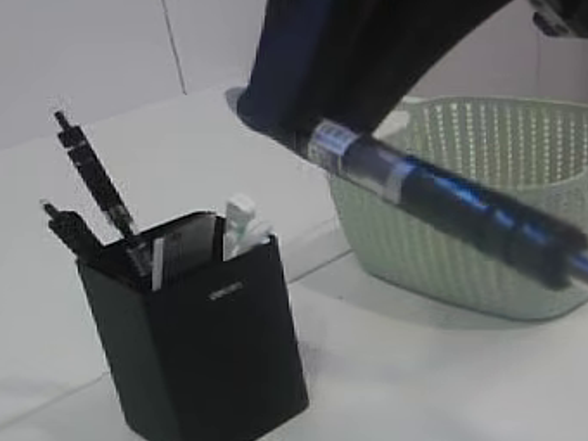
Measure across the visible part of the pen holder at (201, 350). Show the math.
True span ≈ 10.0 cm
Edges: (110, 372), (290, 316)
Apparent span = √((290 − 110)² + (372 − 316)²) = 189 px
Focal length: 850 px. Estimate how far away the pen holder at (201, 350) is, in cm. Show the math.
Depth = focal length × true span ÷ apparent span = 850 × 10.0 ÷ 189 = 45.0 cm
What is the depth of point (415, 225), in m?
0.53
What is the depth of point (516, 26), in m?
1.69
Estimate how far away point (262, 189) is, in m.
0.80
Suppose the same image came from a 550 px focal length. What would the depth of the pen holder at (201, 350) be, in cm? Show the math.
Depth = focal length × true span ÷ apparent span = 550 × 10.0 ÷ 189 = 29.1 cm
